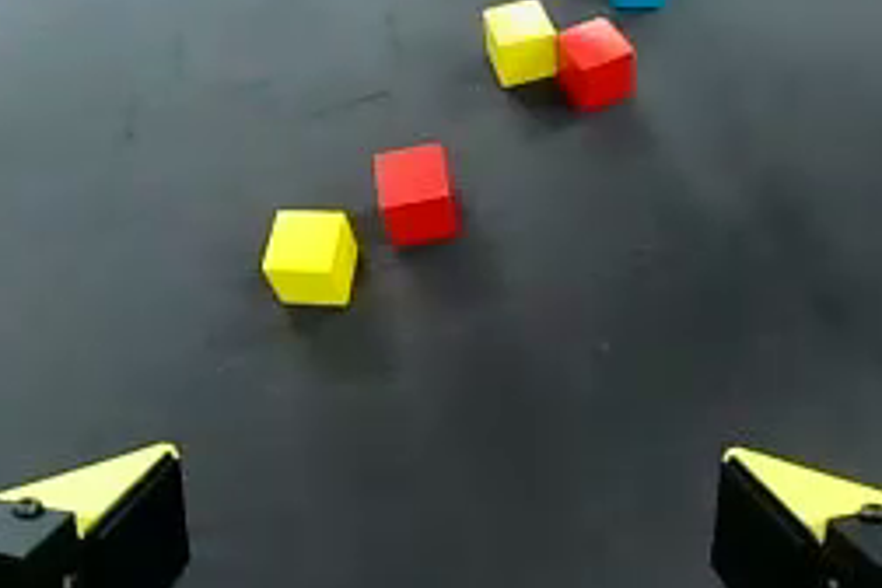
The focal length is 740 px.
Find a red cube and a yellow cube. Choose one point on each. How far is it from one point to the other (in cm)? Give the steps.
Red cube: at (407, 176), depth ~ 31.9 cm
Yellow cube: at (316, 246), depth ~ 30.2 cm
Offset across the image ~ 4.7 cm
Depth offset = 31.9 - 30.2 = 1.7 cm
Distance = sqrt(offset across the image**2 + depth offset**2) = sqrt(4.7**2 + 1.7**2) = 5.0 cm
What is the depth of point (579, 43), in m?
0.355
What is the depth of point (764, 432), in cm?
25.6
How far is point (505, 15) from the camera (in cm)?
37.4
